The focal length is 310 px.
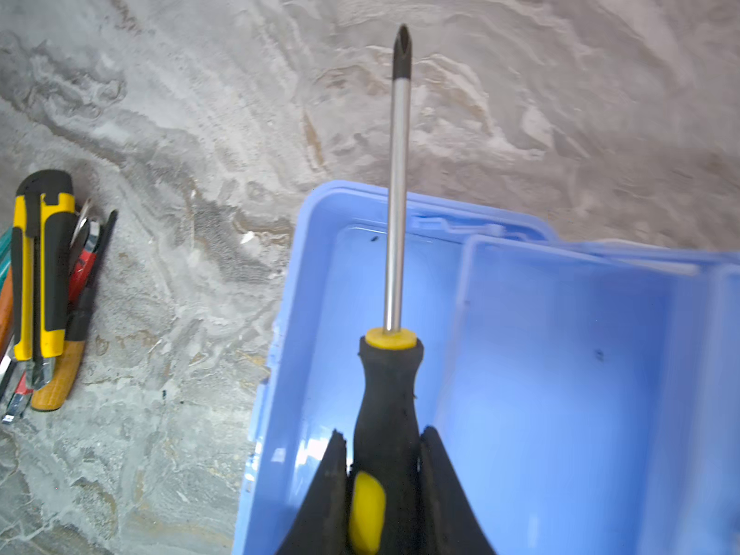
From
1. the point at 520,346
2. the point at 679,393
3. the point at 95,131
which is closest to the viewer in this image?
the point at 679,393

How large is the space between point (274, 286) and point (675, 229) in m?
0.318

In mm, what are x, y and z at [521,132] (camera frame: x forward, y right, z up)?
(248, 123, 111)

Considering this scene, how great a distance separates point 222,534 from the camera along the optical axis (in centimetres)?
25.6

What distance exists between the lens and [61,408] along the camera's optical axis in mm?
276

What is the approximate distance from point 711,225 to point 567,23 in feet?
0.611

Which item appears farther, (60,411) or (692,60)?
(60,411)

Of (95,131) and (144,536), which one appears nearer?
(144,536)

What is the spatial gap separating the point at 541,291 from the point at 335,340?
0.502 ft

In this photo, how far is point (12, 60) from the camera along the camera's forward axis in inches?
11.76

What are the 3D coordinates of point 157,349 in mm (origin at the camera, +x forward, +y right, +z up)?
(270, -182, -58)

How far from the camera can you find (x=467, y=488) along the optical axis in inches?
6.71

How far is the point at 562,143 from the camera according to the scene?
244 mm

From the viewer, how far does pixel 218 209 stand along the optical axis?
0.270 meters

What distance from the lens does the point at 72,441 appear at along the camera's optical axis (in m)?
0.273

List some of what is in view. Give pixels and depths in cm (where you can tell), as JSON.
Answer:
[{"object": "tool kit", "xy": [289, 297], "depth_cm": 18.6}, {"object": "screwdriver", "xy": [387, 384]}]

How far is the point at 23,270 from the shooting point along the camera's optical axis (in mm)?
251

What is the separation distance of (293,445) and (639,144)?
35.0 centimetres
